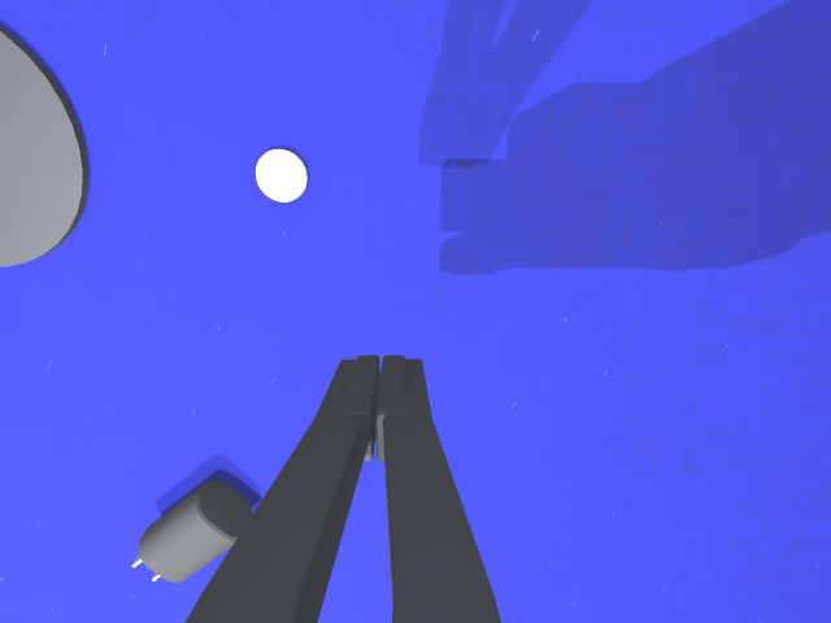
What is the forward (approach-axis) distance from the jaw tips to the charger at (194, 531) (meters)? Around 0.046 meters.
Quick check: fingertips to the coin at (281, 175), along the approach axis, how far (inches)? Around 2.8 inches.
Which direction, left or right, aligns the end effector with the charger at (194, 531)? Left.
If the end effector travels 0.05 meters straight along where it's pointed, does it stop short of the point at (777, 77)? Yes.
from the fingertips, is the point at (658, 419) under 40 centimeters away Yes.
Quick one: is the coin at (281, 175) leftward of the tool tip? Yes.
